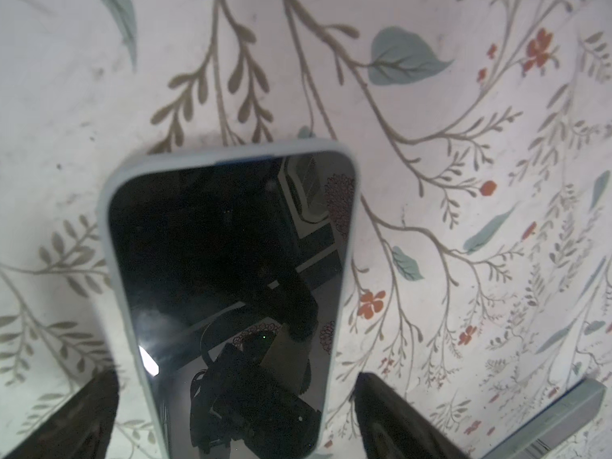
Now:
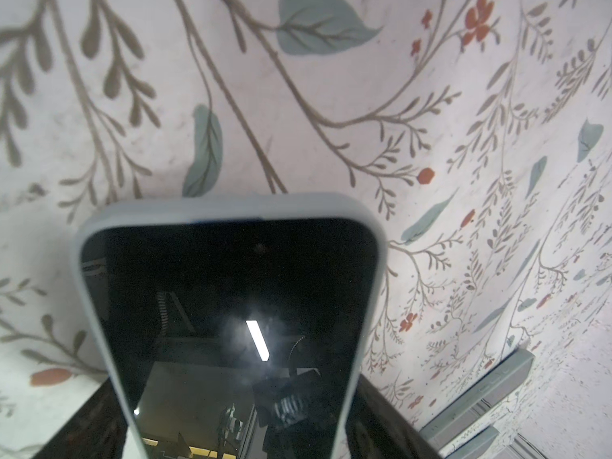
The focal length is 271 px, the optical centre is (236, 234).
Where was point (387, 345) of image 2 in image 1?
[445, 358]
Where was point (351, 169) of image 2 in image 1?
[421, 181]
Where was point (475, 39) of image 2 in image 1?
[535, 66]
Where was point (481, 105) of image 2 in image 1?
[542, 123]
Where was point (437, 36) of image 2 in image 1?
[501, 64]
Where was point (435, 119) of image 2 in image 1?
[498, 136]
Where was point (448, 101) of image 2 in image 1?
[510, 120]
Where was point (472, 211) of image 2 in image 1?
[534, 223]
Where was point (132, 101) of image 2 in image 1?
[255, 124]
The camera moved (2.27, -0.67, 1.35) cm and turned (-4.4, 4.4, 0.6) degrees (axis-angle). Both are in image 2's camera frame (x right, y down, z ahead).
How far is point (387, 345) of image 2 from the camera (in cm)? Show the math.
In image 1: (445, 358)
Lens distortion: small, but non-square pixels can throw off triangulation
Estimated depth ~ 16.5 cm
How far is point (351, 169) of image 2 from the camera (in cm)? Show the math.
In image 1: (421, 181)
Lens distortion: small
Corrected for the turn = (421, 181) rotated by (4.4, -4.4, -0.6) degrees = (394, 160)
Parallax in x = 394 - 351 = 43 px
Pixels from centre = 394 - 236 = 158 px
Depth = (focal length * move right - pixels from centre * move ahead) / parallax = (271 * 2.27 - 158 * 1.35) / 43 = (615.17 - 213.3) / 43 = 401.87 / 43 = 9.3 cm
